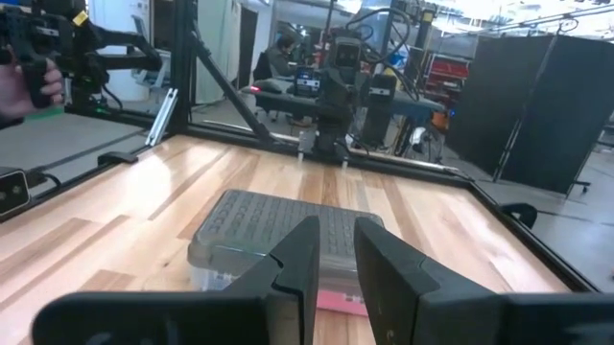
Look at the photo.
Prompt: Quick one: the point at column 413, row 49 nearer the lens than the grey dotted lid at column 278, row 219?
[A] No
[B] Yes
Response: [A]

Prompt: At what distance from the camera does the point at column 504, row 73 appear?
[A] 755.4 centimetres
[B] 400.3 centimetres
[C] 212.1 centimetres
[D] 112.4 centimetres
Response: [B]

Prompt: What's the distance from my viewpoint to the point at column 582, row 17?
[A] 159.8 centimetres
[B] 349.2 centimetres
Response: [B]

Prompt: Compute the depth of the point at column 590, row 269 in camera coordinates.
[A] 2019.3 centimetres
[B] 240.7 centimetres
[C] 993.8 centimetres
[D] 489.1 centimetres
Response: [B]

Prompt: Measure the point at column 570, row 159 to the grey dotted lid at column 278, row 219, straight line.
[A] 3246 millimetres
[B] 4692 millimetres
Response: [B]

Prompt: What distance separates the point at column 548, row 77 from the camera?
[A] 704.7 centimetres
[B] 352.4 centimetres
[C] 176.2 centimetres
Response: [B]

